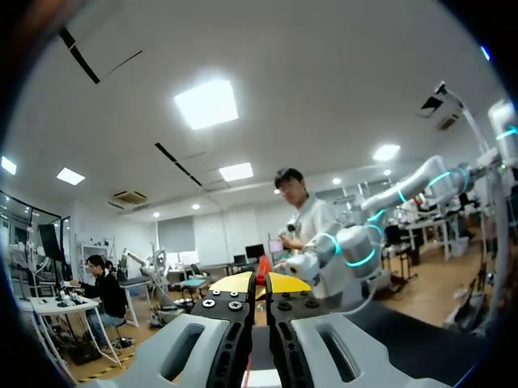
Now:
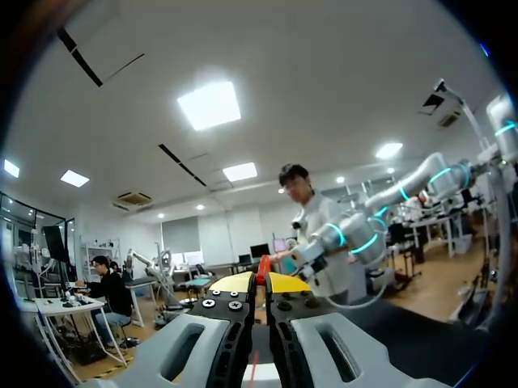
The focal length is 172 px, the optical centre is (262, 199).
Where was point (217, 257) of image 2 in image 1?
[212, 257]
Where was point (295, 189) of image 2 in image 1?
[290, 191]
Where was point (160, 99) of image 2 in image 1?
[157, 97]
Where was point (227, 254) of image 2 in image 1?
[222, 254]
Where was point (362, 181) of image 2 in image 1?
[358, 183]
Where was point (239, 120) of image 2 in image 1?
[237, 120]
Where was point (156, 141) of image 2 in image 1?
[152, 139]
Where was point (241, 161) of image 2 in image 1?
[237, 161]
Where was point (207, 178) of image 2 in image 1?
[203, 177]
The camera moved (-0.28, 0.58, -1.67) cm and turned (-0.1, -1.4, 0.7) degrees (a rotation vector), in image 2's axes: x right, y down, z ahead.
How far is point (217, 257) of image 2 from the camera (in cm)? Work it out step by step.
Same point in image 1: (212, 257)
Lens distortion: small
Corrected for the turn = (212, 257) rotated by (0.1, 1.4, -0.7) degrees = (217, 257)
Disparity in x = 217 − 217 = 0 px, too small to triangulate
Depth by eye ≈ 499.1 cm
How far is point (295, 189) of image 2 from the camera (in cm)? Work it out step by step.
Same point in image 1: (290, 191)
Lens distortion: small
Corrected for the turn = (290, 191) rotated by (0.1, 1.4, -0.7) degrees = (294, 190)
Disparity in x = 294 − 295 = -1 px, too small to triangulate
Depth by eye ≈ 98.5 cm
